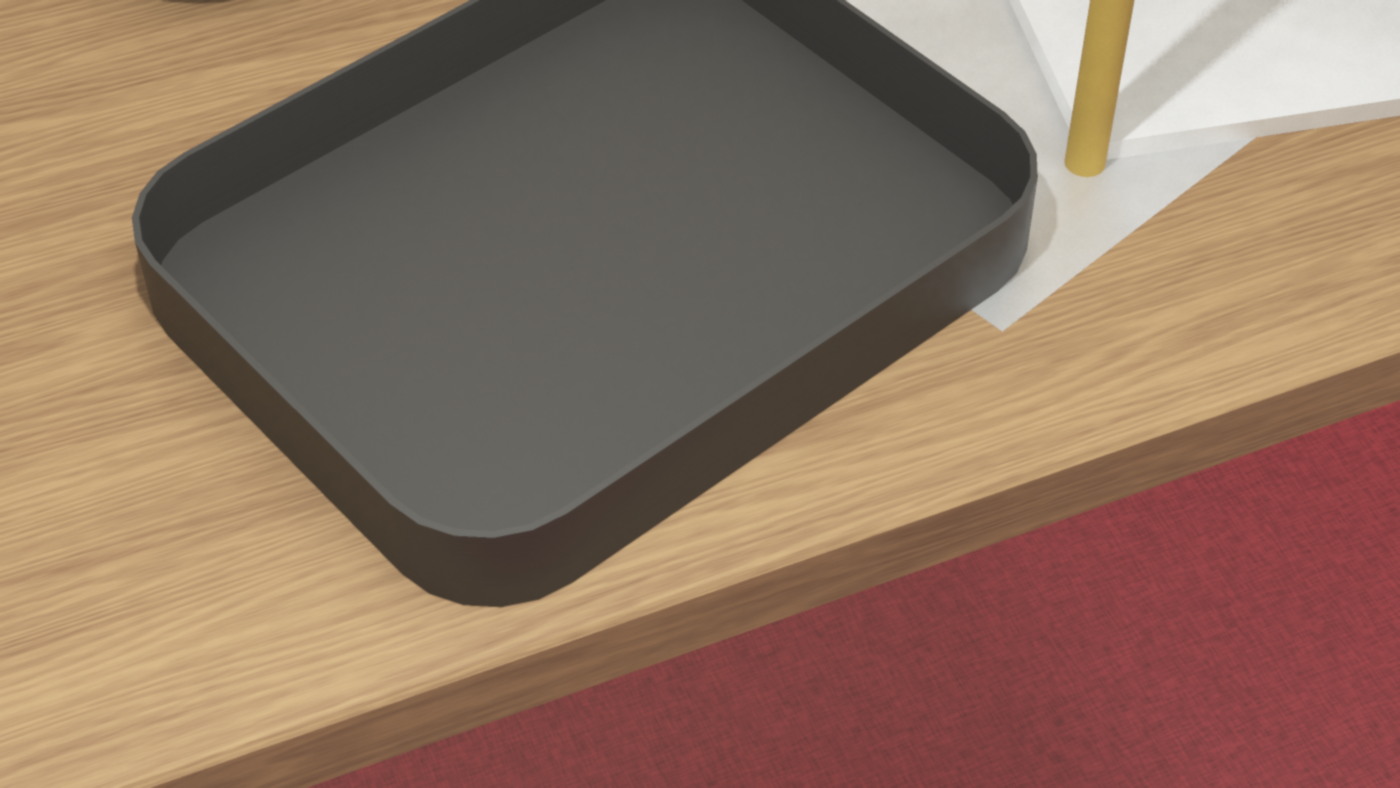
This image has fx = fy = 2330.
Which of the two, the tray at x=577, y=263 or the point at x=1022, y=620, is further from the camera? Tell me briefly. -> Probably the point at x=1022, y=620.
In the actual world, the point at x=311, y=336 is how far from the tray at x=577, y=263? Tell me briefly. -> Straight line: 8.7 cm.
depth of the point at x=311, y=336
Answer in a sentence. -> That's 72.4 cm.
Estimate how far from the lens the point at x=403, y=340 is. Answer in a sentence. -> The camera is 72.3 cm from the point at x=403, y=340.
what is distance of the point at x=490, y=140 to the camera
Tell me briefly. -> Around 78.3 cm.
If you measured straight from the point at x=1359, y=45 to the point at x=1261, y=69 with a ruler, what would you get? Tell me briefly. -> Just about 3.8 cm.
